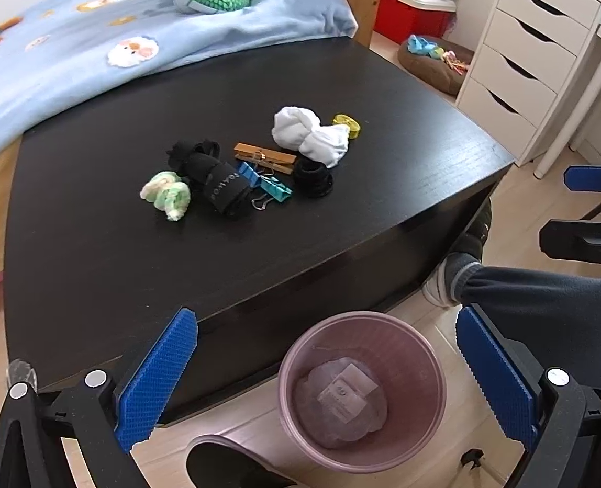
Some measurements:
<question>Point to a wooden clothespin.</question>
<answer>265,156</answer>
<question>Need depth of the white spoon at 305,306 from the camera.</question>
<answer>I don't see a white spoon.</answer>
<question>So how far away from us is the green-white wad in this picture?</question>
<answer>247 millimeters.</answer>
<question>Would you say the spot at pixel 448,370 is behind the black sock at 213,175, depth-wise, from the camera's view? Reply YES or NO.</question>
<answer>YES.</answer>
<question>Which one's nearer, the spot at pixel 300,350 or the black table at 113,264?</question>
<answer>The black table at 113,264.</answer>
